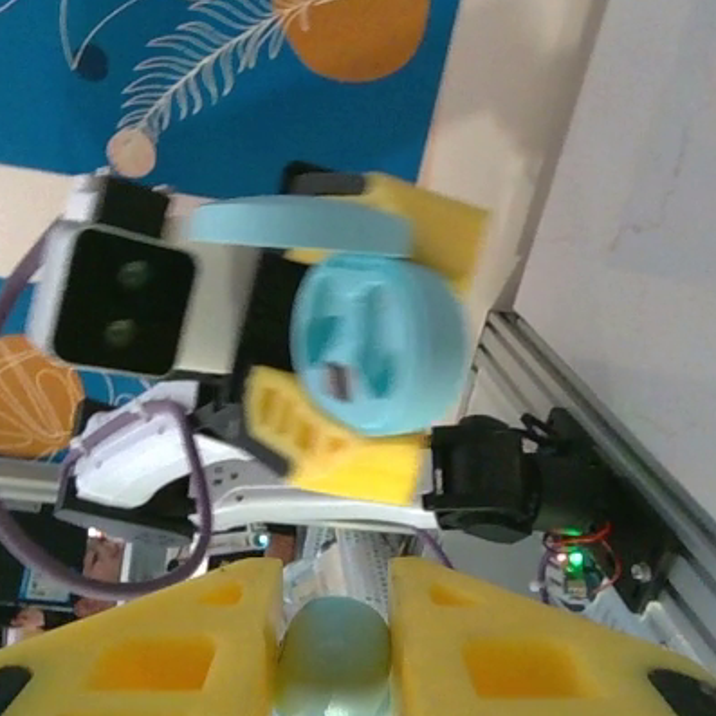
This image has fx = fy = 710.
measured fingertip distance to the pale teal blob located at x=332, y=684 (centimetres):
1.3
